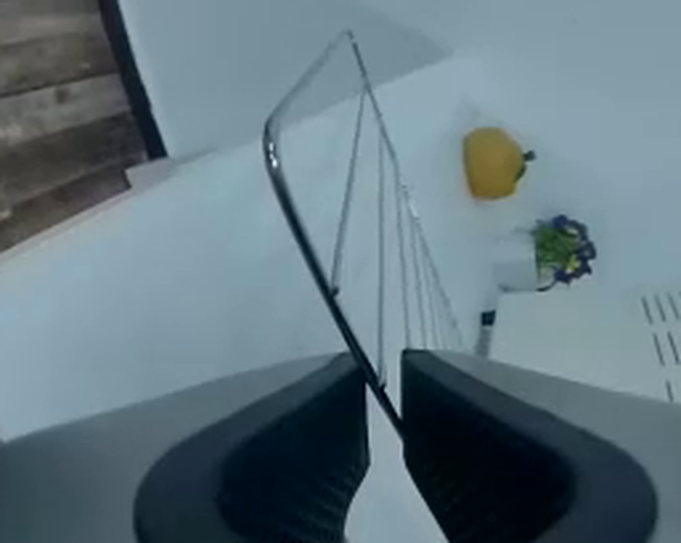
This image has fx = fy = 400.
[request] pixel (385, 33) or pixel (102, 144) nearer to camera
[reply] Pixel (385, 33).
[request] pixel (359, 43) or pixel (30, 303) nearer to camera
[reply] Pixel (30, 303).
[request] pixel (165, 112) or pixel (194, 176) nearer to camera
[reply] Pixel (194, 176).
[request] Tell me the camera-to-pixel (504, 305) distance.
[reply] 0.489 m.
